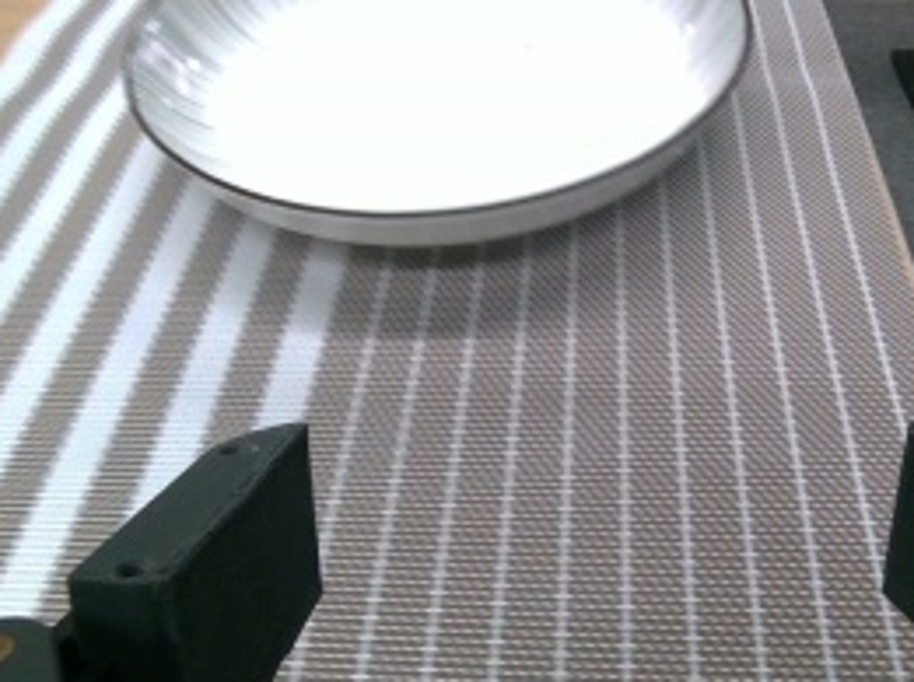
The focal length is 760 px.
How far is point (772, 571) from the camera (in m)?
0.156
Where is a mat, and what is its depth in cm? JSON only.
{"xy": [590, 435], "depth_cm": 17.6}
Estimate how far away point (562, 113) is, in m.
0.238
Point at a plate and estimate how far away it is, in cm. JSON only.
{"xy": [439, 106], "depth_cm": 24.3}
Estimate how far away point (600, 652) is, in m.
0.147
